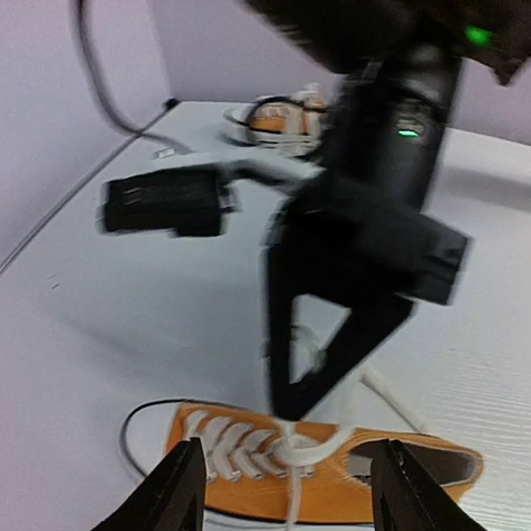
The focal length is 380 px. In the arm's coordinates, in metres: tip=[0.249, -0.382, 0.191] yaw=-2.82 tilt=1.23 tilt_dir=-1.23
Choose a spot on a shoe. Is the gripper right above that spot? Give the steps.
Shoe: pixel (249, 483)
Spot straight below the gripper: (312, 519)
Error right in the picture: about -0.038 m
Error up in the picture: about 0.022 m
Picture right, in the arm's axes = (cos(yaw), sin(yaw)) = (cos(-2.82), sin(-2.82)) = (-0.949, -0.316)
Picture up, in the arm's axes = (-sin(yaw), cos(yaw)) = (0.316, -0.949)
Move = error right * picture right + error up * picture up = -0.038 * (-0.949, -0.316) + 0.022 * (0.316, -0.949) = (0.043, -0.009) m
Goal = tip + move = (0.249, -0.382) + (0.043, -0.009) = (0.292, -0.391) m
Length of the move = sqrt(0.043^2 + (-0.009)^2) = 0.044 m
Lined up (within 0.02 m)? 0.044 >= 0.02, so no
